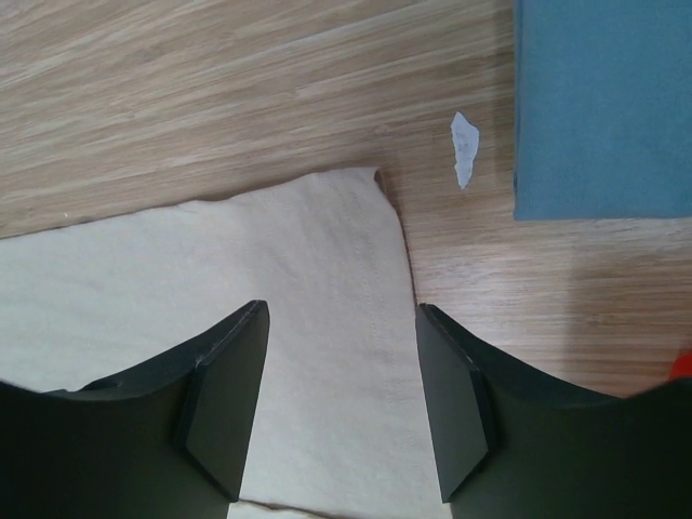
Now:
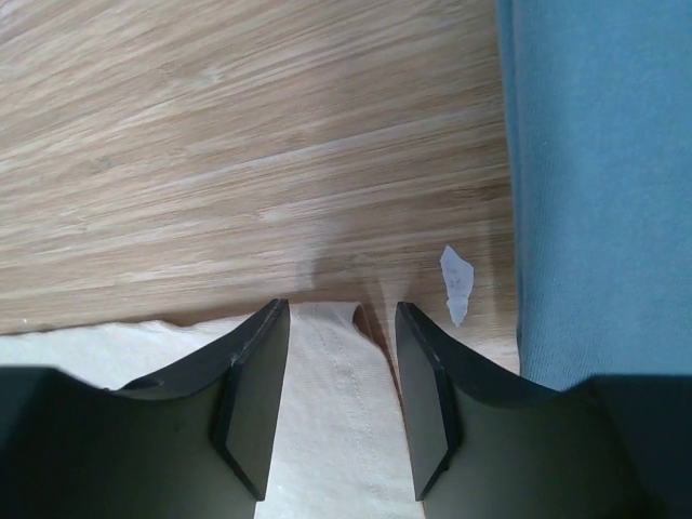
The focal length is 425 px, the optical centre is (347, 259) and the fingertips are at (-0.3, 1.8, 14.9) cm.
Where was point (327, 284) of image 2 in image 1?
[352, 155]
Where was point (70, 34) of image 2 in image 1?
out of view
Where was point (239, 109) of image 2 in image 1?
out of view
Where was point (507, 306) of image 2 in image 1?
[506, 166]
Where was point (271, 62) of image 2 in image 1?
out of view
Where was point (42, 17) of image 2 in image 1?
out of view
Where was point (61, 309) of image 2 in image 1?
[102, 200]
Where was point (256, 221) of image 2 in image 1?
[292, 98]
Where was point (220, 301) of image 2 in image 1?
[254, 178]
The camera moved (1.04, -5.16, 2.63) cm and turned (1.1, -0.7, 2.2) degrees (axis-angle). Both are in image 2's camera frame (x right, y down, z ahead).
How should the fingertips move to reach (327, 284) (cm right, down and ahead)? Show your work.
In image 1: (352, 155)
Lens distortion: small
Without the rotation = (352, 155) rotated by (-1.1, 0.7, -2.2) degrees = (353, 163)
Shift in y = 163 - 284 = -121 px
Pixels from centre = 163 - 259 = -96 px
Depth = (focal length · move down - pixels from centre · move ahead) / shift = (425 · (-5.16) - (-96) · 2.63) / (-121) = (-2193 - (-252.48)) / (-121) = -1940.52 / (-121) = 16.0 cm
Right of the camera = (x - centre x) · depth / focal length = (327 - 347) · 16.0 / 425 = -0.8 cm
Down from the camera = (y - centre y) · depth / focal length = (284 - 259) · 16.0 / 425 = 0.9 cm
From the fingertips = (right, down, depth) - fingertips = (-0.8, 0.9, 16.0) - (-0.3, 1.8, 14.9) = (-0.5, -0.9, 1.1) cm
Between the fingers? maybe
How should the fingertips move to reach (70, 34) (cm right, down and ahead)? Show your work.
In image 1: out of view, so can't triangulate
Estimated depth ≈ 15.8 cm
Right of the camera ≈ -10.4 cm
Down from the camera ≈ -8.5 cm
From the fingertips = (right, down, depth) - fingertips = (-10.4, -8.5, 15.8) - (-0.3, 1.8, 14.9) = (-10.1, -10.3, 0.9) cm
Between the fingers? no
